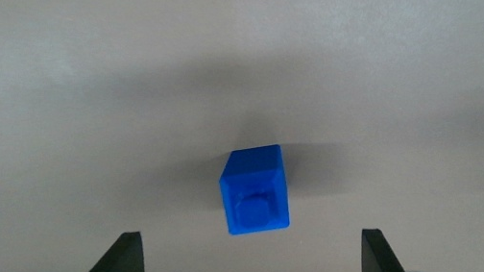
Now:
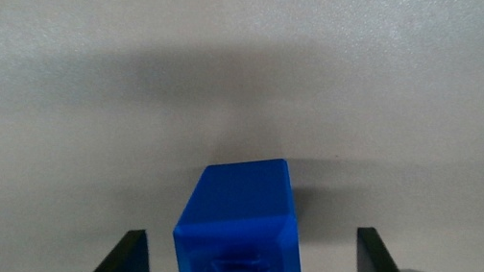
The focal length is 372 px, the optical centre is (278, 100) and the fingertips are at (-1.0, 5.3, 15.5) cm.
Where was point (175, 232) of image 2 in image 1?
[219, 179]
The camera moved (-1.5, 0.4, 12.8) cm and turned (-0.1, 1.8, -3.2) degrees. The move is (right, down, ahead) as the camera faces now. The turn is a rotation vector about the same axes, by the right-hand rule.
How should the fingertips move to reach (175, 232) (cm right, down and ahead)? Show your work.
Same point in image 1: (219, 179)
Lens distortion: small
Corrected for the turn = (219, 179) rotated by (0.1, -1.8, 3.2) degrees = (203, 175)
Shift in y = 175 - 232 = -57 px
Pixels from centre = 175 - 100 = 75 px
Depth = (focal length · move down - pixels from centre · move ahead) / shift = (372 · 0.4 - 75 · 12.8) / (-57) = (148.8 - 960) / (-57) = -811.2 / (-57) = 14.2 cm
Right of the camera = (x - centre x) · depth / focal length = (175 - 278) · 14.2 / 372 = -3.9 cm
Down from the camera = (y - centre y) · depth / focal length = (232 - 100) · 14.2 / 372 = 5.0 cm
Offset = (right, down, depth) - fingertips = (-3.9, 5.0, 14.2) - (-1.0, 5.3, 15.5) = (-2.9, -0.3, -1.3) cm
Is that point where the fingertips would close? maybe
